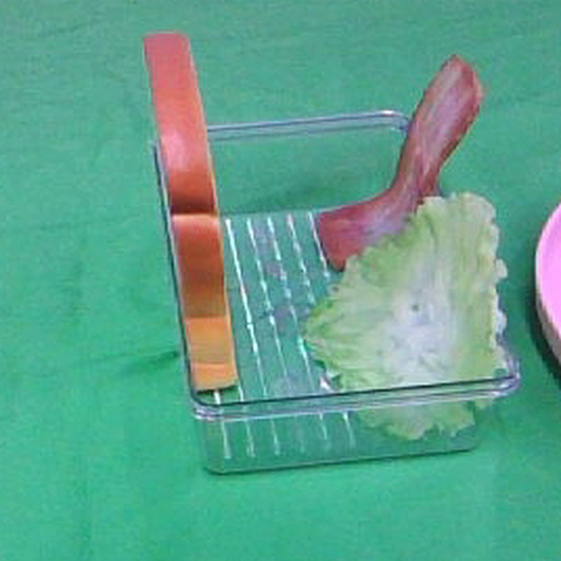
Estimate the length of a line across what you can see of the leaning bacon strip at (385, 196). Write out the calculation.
True size ≈ 10.9 cm
Endpoints: (331, 262), (479, 82)
Size in pixels = √((479 - 331)² + (262 - 82)²) = 233 px
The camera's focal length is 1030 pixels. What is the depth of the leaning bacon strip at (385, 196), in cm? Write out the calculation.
Depth = focal length · true size / size in pixels = 1030 · 10.9 / 233 = 48.2 cm
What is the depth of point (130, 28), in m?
0.679
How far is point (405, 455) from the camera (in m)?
0.443
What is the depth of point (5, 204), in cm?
56.3
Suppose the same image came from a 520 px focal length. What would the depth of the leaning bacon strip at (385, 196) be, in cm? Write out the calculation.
Depth = focal length · true size / size in pixels = 520 · 10.9 / 233 = 24.3 cm
